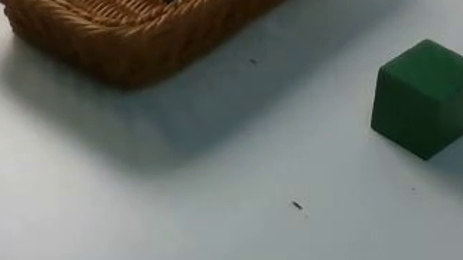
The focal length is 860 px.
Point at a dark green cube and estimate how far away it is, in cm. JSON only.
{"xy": [428, 88], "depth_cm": 54.4}
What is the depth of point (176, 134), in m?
0.603
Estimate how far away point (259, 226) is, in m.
0.540
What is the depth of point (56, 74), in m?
0.652
